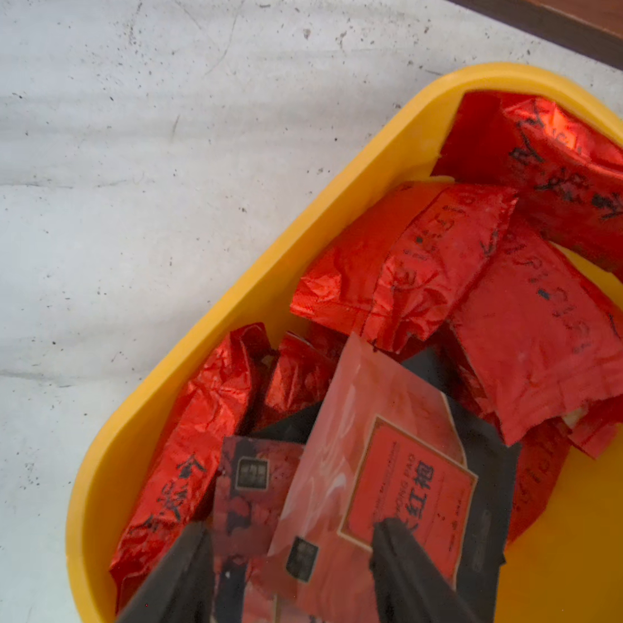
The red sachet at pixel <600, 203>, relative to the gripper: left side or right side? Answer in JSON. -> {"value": "right"}
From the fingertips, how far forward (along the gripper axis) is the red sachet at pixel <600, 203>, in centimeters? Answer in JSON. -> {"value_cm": 8.9}
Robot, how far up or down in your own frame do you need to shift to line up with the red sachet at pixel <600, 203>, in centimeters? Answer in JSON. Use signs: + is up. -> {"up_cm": 6.3}
